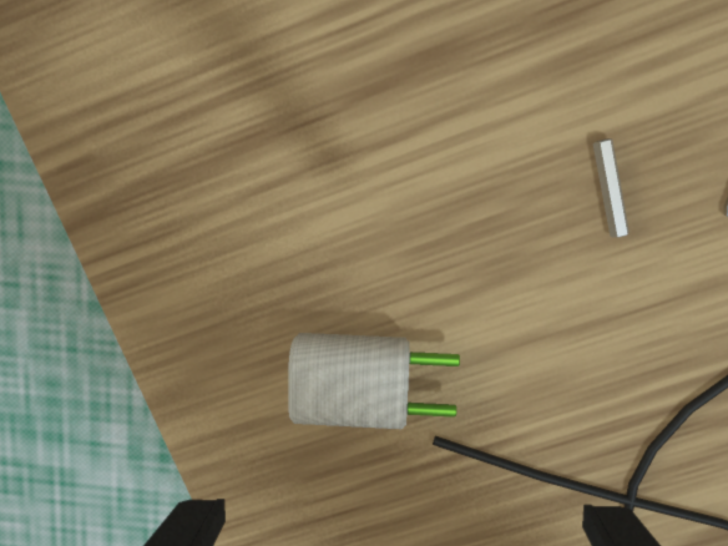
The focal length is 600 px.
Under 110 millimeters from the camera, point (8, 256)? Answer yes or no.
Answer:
No.
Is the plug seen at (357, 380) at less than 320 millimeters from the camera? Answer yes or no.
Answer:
Yes.
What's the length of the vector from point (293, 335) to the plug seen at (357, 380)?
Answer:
34 millimeters.
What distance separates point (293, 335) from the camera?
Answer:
223 millimeters.
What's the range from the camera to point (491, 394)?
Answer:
222 millimeters.
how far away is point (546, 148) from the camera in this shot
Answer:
202 millimeters.
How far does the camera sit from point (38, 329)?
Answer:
230 millimeters.
